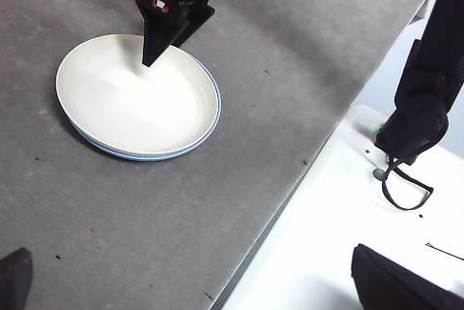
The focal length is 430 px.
sideways move to the white plate at (141, 113) = 68 mm left
the white plate at (141, 113) along-axis distance ahead of gripper = 431 mm
